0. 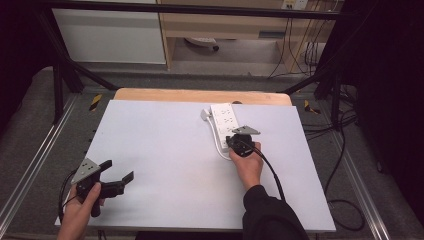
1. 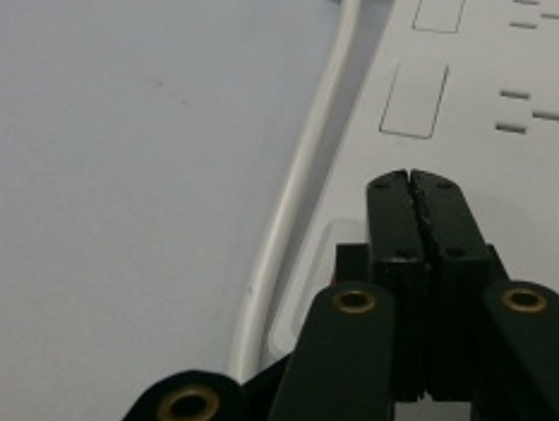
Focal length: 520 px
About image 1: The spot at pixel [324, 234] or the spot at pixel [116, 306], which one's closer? the spot at pixel [324, 234]
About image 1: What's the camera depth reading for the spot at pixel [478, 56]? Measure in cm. 14 centimetres
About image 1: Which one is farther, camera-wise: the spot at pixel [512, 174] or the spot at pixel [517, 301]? the spot at pixel [512, 174]
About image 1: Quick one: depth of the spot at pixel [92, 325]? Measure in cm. 15 centimetres
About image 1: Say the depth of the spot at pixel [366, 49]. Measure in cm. 19 centimetres
